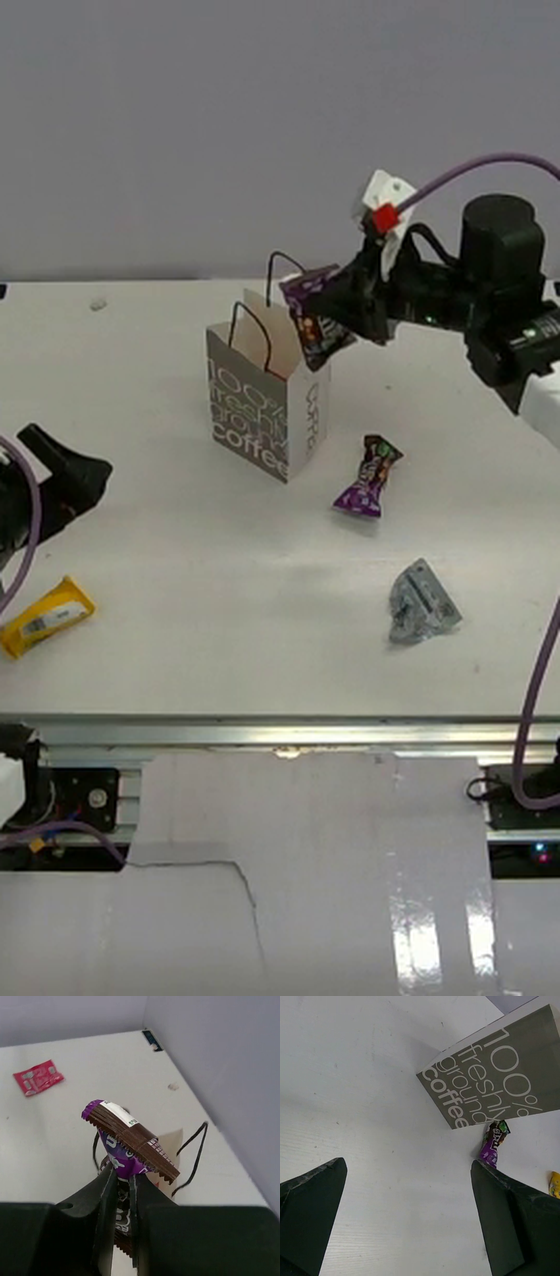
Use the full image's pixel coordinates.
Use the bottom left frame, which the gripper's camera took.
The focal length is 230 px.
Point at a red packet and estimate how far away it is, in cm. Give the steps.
Position in the image: (39, 1078)
Edges: (19, 1085), (58, 1071)
Size in pixels = √((58 − 19)² + (1085 − 1071)²) = 41 px
True size ≈ 10.4 cm
Distance from the camera = focal length × true size / size in pixels = 230 × 10.4 / 41 = 58.3 cm
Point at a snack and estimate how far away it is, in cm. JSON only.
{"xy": [123, 1136], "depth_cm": 12.0}
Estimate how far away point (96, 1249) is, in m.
0.072
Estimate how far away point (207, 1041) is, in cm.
56.9
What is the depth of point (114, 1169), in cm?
12.5
